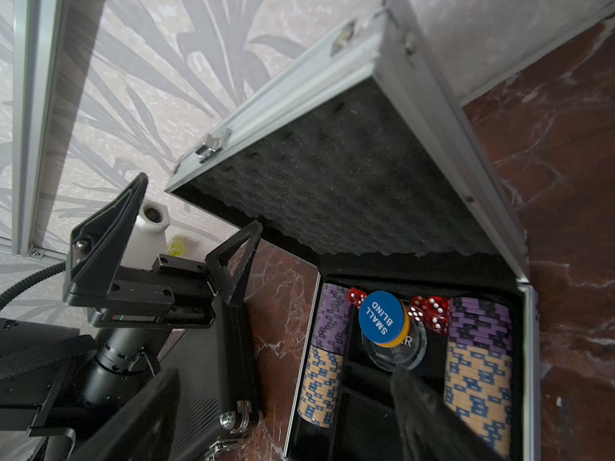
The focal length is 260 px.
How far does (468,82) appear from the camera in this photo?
339 mm

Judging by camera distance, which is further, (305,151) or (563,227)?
(563,227)

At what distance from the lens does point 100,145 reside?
0.388 m

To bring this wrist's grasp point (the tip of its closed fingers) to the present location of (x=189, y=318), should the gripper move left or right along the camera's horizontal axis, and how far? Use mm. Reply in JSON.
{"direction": "left", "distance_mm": 98}

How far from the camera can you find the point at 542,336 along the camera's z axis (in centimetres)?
21.5

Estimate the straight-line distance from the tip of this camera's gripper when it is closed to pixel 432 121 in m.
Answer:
0.106

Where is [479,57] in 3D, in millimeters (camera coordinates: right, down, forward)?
(193, -183, 316)

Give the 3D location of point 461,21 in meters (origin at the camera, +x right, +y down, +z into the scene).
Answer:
(0.157, -0.201, 0.286)

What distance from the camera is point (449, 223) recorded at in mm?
192

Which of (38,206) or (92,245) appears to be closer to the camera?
(92,245)

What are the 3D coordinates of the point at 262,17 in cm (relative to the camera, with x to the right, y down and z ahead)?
(-4.8, -20.8, 26.8)

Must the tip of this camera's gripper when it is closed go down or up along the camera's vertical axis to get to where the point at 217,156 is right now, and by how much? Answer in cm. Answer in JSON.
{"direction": "up", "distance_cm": 9.5}

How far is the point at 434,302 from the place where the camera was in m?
0.239

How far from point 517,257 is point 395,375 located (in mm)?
133

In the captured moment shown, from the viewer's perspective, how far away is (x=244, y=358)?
1.305ft

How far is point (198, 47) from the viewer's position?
0.941 feet

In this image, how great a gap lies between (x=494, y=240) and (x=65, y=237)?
2.852 ft

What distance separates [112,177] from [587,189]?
62.8cm

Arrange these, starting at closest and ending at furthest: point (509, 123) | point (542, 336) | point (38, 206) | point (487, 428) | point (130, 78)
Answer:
1. point (487, 428)
2. point (542, 336)
3. point (509, 123)
4. point (130, 78)
5. point (38, 206)

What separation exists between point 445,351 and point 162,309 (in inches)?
9.57

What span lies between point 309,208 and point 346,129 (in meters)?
0.096

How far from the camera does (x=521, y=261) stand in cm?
18.6

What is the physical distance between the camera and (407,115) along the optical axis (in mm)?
95

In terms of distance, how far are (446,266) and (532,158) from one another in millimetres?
125

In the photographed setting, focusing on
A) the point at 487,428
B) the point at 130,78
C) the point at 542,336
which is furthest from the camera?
the point at 130,78

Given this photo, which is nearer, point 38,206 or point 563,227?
point 563,227

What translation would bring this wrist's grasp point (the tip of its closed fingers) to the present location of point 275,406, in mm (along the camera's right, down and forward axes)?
(-37, 180, 267)
